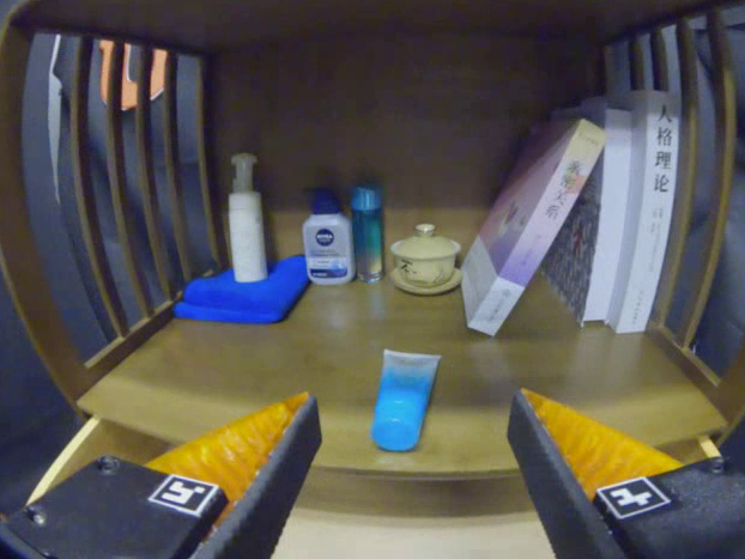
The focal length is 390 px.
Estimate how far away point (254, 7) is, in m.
0.269
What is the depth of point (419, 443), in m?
0.221
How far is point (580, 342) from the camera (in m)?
0.332
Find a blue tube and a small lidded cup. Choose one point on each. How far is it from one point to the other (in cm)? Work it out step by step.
Blue tube: at (406, 400), depth ≈ 22.8 cm
Small lidded cup: at (425, 259), depth ≈ 42.6 cm
Offset across the image ≈ 9.9 cm
Depth offset = 42.6 - 22.8 = 19.8 cm
Straight-line distance = √(offset across the image² + depth offset²) = √(9.9² + 19.8²) = 22.1 cm
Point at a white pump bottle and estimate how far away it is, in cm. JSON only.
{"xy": [246, 218], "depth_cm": 44.3}
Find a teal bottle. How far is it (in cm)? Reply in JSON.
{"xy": [368, 231], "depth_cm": 47.1}
